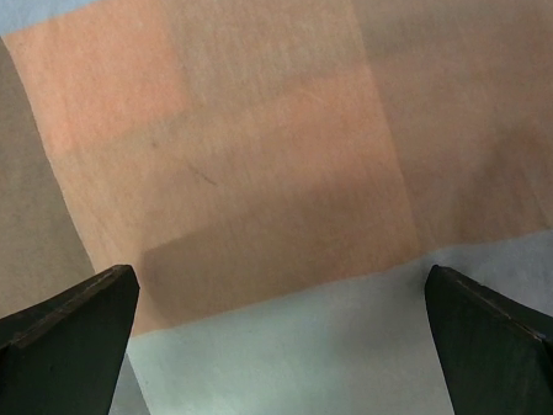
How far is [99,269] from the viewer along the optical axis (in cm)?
16.1

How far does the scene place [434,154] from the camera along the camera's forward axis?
5.56 inches

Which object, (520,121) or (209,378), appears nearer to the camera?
(520,121)

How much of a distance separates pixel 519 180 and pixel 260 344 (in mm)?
94

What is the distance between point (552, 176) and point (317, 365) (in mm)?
91

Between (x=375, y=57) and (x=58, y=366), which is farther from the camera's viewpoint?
(x=375, y=57)

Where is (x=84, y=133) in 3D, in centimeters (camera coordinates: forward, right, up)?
(15.3, -6.1, 2.3)

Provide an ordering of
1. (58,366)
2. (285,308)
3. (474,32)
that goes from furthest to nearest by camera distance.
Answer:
(285,308) > (474,32) > (58,366)

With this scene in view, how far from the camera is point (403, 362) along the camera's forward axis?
0.153 metres

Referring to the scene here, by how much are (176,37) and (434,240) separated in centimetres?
9.8

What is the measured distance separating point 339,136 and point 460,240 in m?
0.048

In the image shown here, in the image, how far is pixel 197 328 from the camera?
16.0cm

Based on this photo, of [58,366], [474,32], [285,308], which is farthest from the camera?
[285,308]

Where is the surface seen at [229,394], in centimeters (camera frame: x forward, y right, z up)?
(16.3, -1.6, -6.3)

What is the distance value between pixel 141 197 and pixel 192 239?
21 millimetres

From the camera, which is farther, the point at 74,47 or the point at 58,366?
the point at 74,47

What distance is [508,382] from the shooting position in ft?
0.306

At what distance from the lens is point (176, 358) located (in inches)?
6.42

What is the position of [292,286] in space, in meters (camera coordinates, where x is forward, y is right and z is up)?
(0.153, 0.005, -0.025)

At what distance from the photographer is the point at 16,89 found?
0.154 meters

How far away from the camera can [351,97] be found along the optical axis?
0.141m

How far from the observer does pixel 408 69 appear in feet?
0.453

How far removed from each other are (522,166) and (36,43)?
0.497 feet
